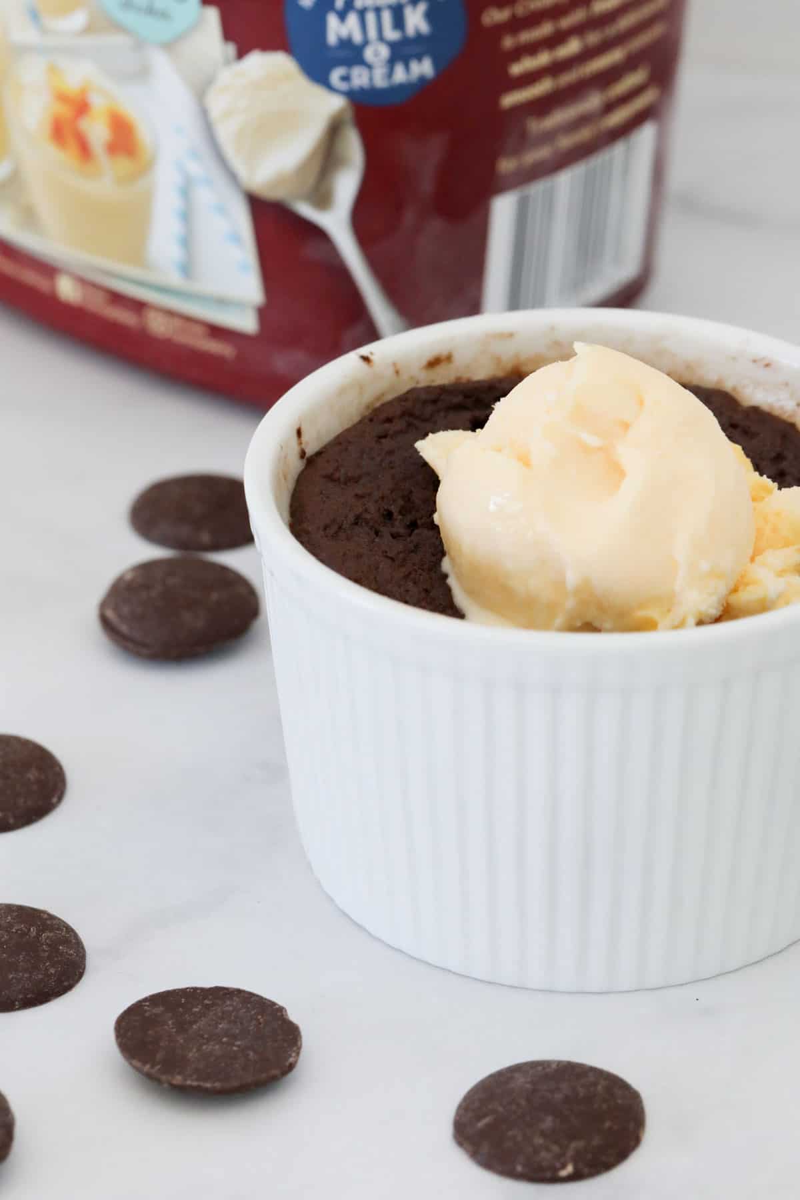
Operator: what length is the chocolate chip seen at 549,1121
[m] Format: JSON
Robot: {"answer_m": 0.024}
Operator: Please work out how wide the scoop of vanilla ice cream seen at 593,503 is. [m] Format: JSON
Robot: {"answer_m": 0.042}
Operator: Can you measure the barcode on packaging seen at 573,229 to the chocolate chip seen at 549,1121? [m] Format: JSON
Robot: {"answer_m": 0.195}
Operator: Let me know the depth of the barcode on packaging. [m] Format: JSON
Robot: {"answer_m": 0.461}
